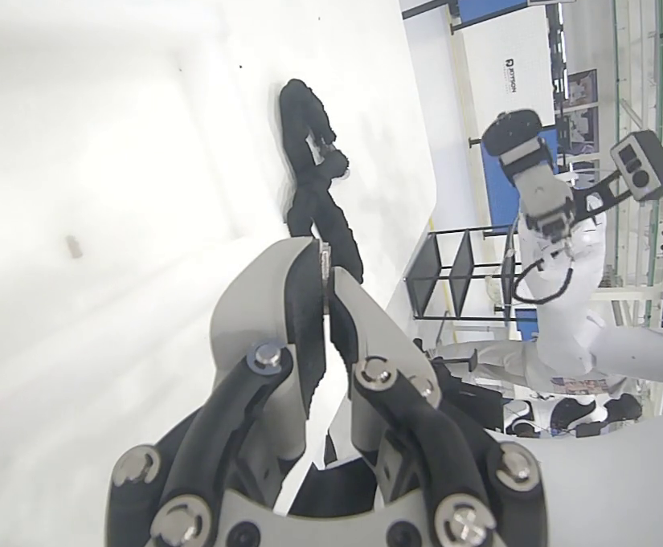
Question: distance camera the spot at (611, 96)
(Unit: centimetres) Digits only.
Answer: 468.3

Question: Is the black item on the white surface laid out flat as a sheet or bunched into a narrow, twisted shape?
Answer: It is bunched into a narrow, twisted shape.

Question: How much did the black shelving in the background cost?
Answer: The photo can't show that.

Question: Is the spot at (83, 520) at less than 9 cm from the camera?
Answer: No.

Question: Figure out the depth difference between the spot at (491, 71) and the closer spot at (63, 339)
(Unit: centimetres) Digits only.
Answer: 404.5

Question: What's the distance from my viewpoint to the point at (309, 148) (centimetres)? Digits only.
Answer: 36.8

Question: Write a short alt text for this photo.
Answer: A robot gripper reaches over a white surface toward a twisted black item, with a white robot arm and shelving in the background.

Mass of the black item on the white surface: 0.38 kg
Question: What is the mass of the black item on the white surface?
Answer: 0.38 kg

